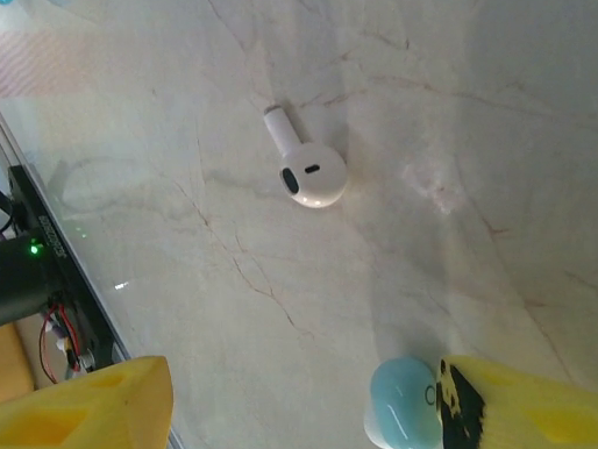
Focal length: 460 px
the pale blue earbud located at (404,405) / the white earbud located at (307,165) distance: 58 mm
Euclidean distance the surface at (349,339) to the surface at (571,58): 85 mm
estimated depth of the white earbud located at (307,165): 104 mm
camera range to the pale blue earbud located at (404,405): 104 mm
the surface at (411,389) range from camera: 105 mm
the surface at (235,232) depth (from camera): 157 mm
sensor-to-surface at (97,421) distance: 66 mm
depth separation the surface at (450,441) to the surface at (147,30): 79 mm
